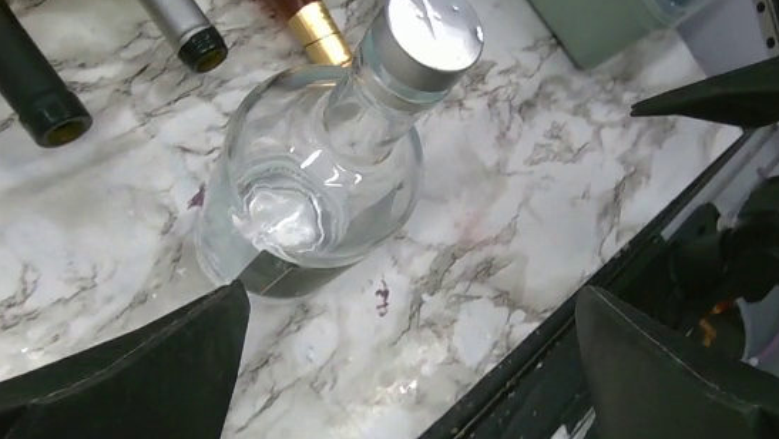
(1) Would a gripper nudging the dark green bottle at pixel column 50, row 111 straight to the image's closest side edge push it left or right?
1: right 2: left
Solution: 2
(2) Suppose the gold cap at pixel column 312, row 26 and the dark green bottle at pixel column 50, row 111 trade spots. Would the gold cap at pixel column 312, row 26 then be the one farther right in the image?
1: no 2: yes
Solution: 1
